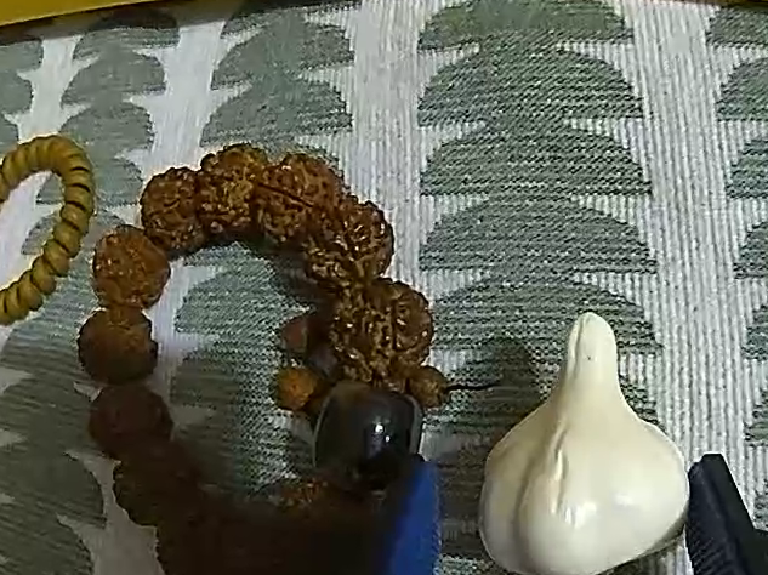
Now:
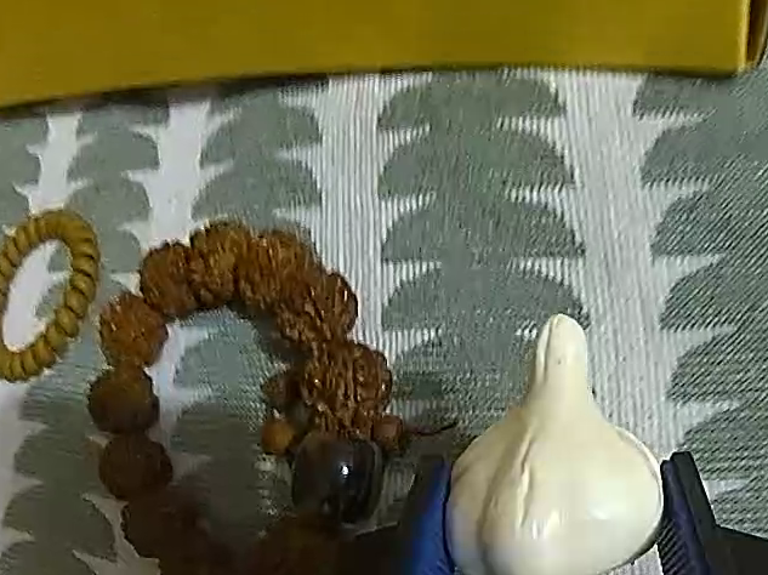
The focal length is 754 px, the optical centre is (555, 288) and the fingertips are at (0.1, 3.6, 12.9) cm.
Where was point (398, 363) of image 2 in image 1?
[439, 308]
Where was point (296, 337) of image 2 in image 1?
[325, 275]
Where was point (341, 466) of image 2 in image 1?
[374, 422]
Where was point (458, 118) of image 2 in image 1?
[511, 39]
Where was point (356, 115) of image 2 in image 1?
[393, 34]
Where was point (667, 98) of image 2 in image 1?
[743, 31]
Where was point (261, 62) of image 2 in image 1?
out of view
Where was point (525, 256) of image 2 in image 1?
[586, 192]
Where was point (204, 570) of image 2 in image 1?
[208, 540]
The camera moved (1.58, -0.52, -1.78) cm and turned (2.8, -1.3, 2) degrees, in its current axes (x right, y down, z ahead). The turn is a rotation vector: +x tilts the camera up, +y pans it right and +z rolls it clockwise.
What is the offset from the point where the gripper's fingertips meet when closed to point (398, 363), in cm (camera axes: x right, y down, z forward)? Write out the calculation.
Same point in image 1: (439, 308)
Lens distortion: small
With the camera's turn undone = (439, 308) rotated by (-2.8, 1.3, -2) degrees = (458, 349)
Shift in x = 458 - 398 = 60 px
Pixels from centre = 458 - 555 = -97 px
Depth = (focal length * move right - pixels from centre * move ahead) / shift = (754 * 1.58 - (-97) * (-1.78)) / 60 = (1191.32 - 172.66) / 60 = 1018.66 / 60 = 17.0 cm
Right of the camera = (x - centre x) * depth / focal length = (398 - 555) * 17.0 / 754 = -3.5 cm
Down from the camera = (y - centre y) * depth / focal length = (363 - 288) * 17.0 / 754 = 1.7 cm
Offset = (right, down, depth) - fingertips = (-3.5, 1.7, 17.0) - (0.1, 3.6, 12.9) = (-3.6, -1.9, 4.1) cm
Between the fingers? no
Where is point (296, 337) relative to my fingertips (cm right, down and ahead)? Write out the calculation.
Same point in image 1: (325, 275)
Lens distortion: too large to triangulate
Estimated depth: about 16.0 cm
Right of the camera: about -5.7 cm
Down from the camera: about 1.1 cm
Offset = (right, down, depth) - fingertips = (-5.7, 1.1, 16.0) - (0.1, 3.6, 12.9) = (-5.8, -2.5, 3.1) cm
Between the fingers? no
